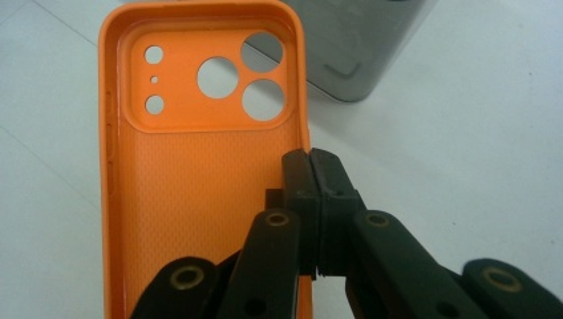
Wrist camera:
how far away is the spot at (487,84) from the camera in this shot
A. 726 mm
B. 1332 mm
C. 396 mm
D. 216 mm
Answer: D
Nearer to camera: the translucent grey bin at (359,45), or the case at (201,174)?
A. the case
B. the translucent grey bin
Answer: A
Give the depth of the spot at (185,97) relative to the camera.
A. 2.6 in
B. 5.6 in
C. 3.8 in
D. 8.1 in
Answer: C
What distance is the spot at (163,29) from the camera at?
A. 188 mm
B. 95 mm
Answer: B
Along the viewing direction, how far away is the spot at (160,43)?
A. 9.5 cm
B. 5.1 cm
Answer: A
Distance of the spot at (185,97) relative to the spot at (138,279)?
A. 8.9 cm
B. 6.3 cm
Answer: B
